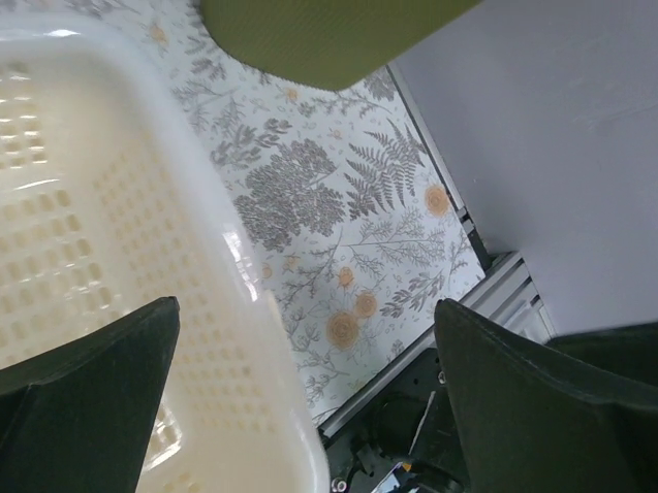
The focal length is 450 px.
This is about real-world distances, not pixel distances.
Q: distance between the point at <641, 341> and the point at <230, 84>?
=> It comes to 40 centimeters.
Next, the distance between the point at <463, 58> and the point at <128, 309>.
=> 49 centimeters or so.
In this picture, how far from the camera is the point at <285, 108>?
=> That's 47 centimeters.
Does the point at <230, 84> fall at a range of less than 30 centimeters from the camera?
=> no
